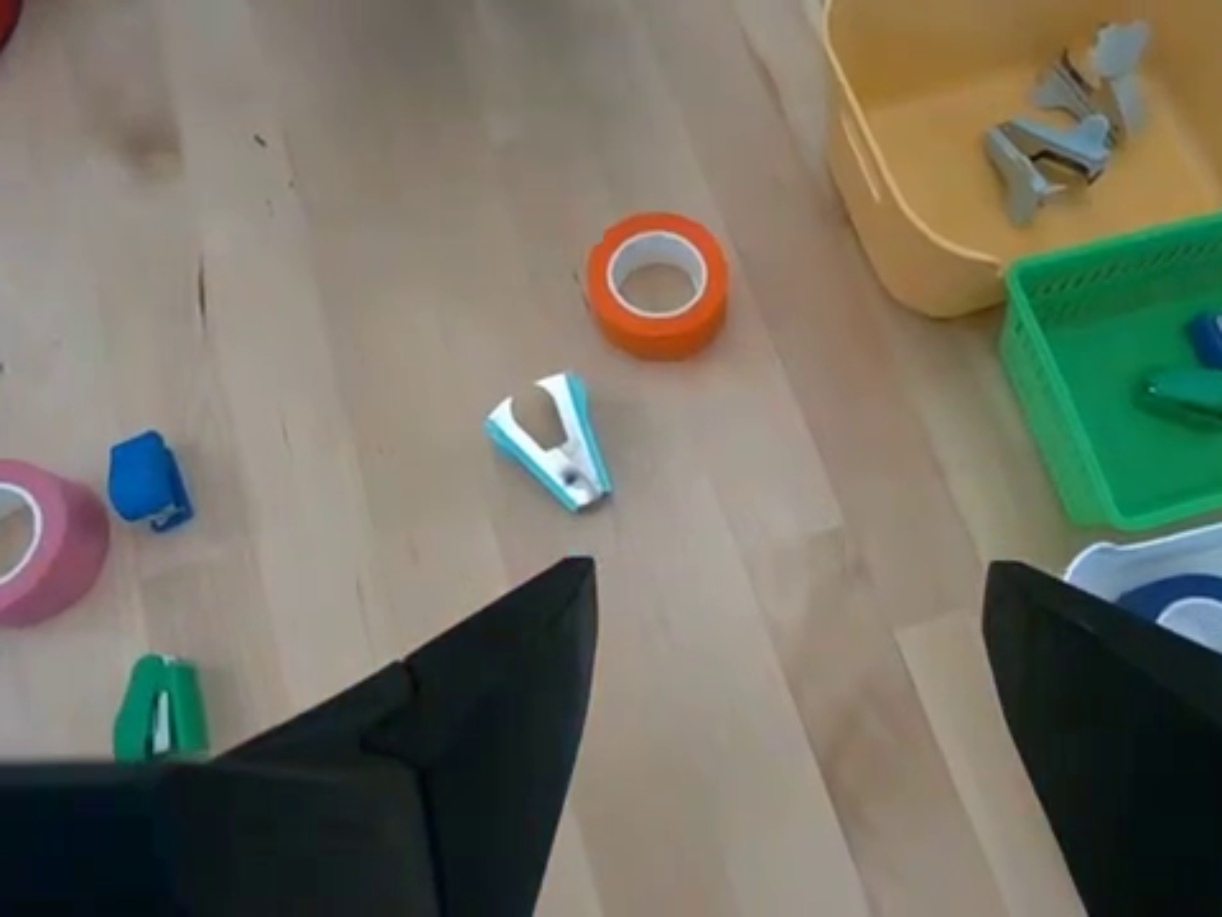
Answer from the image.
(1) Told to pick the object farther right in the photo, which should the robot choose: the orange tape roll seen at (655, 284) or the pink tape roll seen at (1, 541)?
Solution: the orange tape roll
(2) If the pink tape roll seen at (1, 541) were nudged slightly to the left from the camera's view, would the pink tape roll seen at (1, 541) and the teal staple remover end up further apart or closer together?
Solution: further apart
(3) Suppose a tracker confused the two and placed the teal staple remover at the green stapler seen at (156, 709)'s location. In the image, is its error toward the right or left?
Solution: left
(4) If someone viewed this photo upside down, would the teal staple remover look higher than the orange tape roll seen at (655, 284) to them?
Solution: yes
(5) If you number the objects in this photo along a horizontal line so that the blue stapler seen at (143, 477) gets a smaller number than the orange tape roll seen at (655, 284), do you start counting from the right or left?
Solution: left
